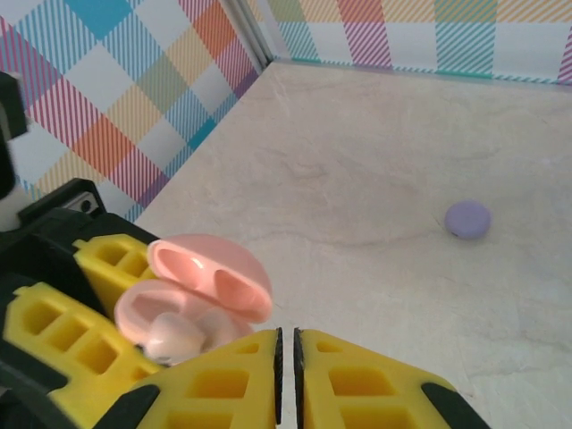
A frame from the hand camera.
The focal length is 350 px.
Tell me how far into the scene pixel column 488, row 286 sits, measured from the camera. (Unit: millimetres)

389

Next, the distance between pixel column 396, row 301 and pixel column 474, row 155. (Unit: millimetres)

235

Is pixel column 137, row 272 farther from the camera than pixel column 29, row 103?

no

